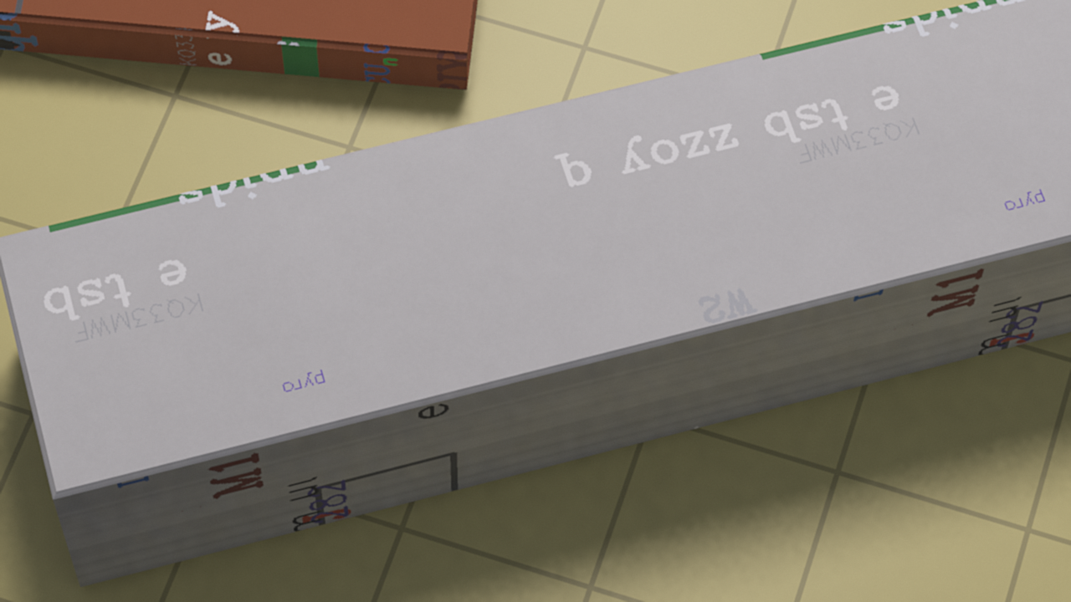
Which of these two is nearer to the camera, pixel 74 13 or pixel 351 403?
pixel 351 403

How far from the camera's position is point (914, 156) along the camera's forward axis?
507 mm

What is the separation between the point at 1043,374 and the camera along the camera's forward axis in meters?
0.530

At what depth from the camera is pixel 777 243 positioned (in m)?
0.499

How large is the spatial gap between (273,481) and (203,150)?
7.8 centimetres

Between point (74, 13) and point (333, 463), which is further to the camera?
point (74, 13)

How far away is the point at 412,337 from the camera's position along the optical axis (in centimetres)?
49.1

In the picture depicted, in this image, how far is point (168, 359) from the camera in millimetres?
489

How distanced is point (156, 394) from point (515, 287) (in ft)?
0.191

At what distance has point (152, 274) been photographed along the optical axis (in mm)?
496

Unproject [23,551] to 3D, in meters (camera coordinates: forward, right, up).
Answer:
(0.514, -0.083, -0.041)

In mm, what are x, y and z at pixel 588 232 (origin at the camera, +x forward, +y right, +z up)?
(500, 8, 11)

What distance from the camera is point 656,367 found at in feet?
1.636

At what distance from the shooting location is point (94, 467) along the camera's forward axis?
48.0 cm

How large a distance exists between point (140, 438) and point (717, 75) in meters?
0.111

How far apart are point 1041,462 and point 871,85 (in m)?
0.069

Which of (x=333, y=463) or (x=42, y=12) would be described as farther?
(x=42, y=12)

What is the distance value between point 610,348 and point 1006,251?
6.5cm

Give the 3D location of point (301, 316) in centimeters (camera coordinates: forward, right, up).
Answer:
(49.2, -3.6, -0.2)

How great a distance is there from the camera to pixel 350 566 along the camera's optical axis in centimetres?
51.3
